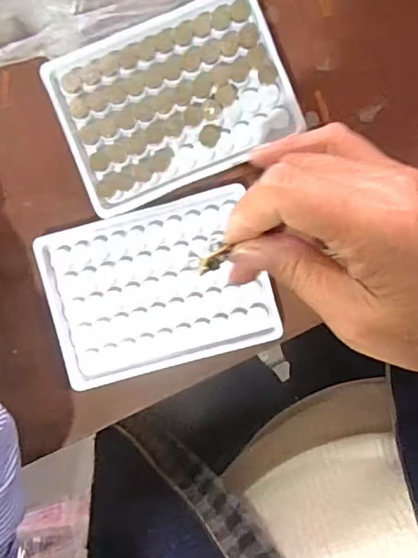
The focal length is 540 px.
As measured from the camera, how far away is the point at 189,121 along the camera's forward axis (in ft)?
1.029

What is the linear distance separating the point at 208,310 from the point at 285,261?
0.323 feet

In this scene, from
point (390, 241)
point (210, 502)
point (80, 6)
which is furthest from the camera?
point (210, 502)

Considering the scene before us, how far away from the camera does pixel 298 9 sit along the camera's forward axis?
326mm

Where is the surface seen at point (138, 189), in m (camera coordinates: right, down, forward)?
(-0.041, -0.052, 0.317)

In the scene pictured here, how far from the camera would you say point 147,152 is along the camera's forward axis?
316 mm

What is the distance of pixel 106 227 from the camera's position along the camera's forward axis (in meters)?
0.326

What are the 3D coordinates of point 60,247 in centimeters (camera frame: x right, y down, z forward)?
(-9.0, -1.9, 32.8)

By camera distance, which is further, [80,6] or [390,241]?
[80,6]

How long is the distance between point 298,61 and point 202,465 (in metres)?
0.271

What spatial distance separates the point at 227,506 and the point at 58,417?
4.63 inches

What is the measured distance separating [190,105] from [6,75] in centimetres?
11.7

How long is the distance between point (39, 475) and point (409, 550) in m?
0.650

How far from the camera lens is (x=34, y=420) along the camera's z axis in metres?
0.327

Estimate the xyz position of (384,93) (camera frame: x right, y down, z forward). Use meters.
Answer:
(0.106, -0.112, 0.327)

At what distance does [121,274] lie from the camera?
32.5 centimetres

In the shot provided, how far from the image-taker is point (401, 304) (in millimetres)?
206

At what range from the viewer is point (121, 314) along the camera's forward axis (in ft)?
1.063

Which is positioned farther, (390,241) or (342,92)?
(342,92)

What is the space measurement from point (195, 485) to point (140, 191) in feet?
0.662

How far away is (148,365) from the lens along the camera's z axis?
1.065 feet

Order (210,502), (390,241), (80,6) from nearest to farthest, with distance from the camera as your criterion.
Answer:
(390,241), (80,6), (210,502)
